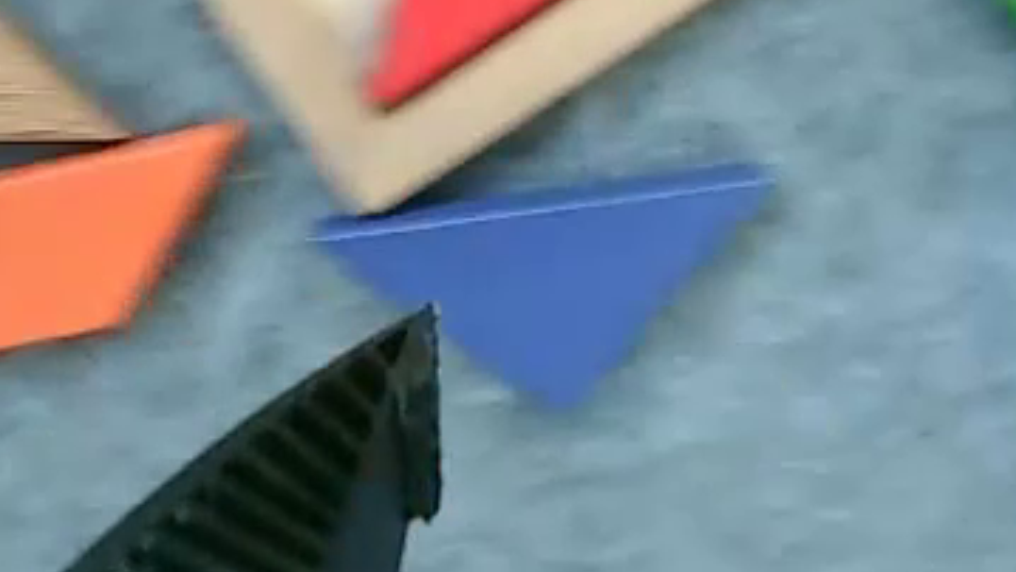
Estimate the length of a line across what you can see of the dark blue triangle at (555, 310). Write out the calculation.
Actual span ≈ 3.2 cm
Edge pixels: (539, 191), (568, 404)
Span in the image = √((568 - 539)² + (404 - 191)²) = 215 px
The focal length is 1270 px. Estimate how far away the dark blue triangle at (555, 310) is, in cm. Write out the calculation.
Distance = focal length · actual span / span in the image = 1270 · 3.2 / 215 = 18.9 cm
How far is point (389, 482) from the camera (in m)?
0.114
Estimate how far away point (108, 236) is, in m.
0.184
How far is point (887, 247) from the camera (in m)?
0.186
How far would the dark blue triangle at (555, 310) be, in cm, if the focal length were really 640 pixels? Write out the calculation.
Distance = focal length · actual span / span in the image = 640 · 3.2 / 215 = 9.5 cm
